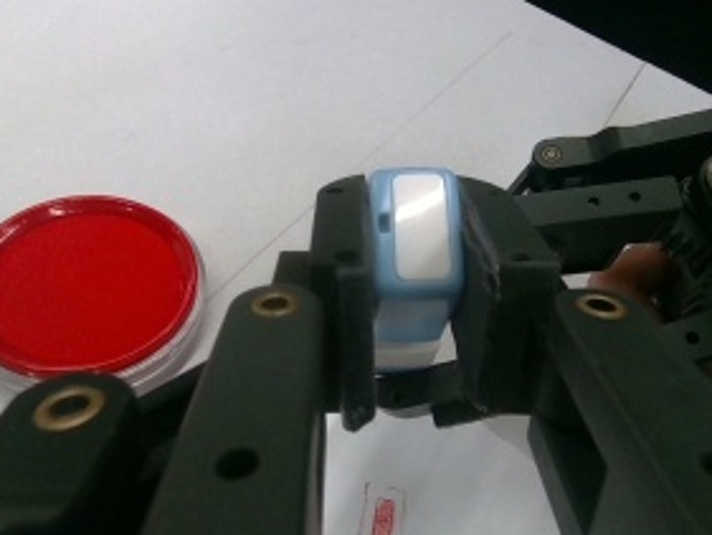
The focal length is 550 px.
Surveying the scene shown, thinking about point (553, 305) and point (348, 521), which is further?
point (348, 521)

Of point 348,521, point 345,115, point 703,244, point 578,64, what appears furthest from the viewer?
point 578,64

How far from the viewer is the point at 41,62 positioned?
27.3cm

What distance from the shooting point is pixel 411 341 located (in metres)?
0.114

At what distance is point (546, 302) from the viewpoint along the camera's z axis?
0.277 feet

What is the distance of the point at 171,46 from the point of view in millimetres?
302

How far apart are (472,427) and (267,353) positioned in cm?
14.9

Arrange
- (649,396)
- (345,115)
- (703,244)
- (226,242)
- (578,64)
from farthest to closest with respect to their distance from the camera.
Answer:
(578,64), (345,115), (226,242), (703,244), (649,396)

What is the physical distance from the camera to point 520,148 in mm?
316

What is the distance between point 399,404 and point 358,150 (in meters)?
0.178

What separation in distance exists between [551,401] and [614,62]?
405 mm

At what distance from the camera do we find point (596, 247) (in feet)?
0.505

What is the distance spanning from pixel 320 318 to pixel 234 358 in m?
0.014

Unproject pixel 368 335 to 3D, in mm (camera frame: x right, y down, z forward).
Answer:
(2, 11, 87)

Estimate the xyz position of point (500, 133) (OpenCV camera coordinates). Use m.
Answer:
(0.085, -0.078, 0.320)

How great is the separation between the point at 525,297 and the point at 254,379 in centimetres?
4.3

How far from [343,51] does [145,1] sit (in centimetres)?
11.7

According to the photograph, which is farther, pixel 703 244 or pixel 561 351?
pixel 703 244

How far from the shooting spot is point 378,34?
35.8 cm

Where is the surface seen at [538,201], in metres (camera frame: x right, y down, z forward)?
(0.049, -0.018, 0.145)

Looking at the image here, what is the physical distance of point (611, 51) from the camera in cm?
41.8

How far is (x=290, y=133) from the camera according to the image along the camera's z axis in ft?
0.922

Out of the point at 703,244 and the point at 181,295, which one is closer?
the point at 703,244
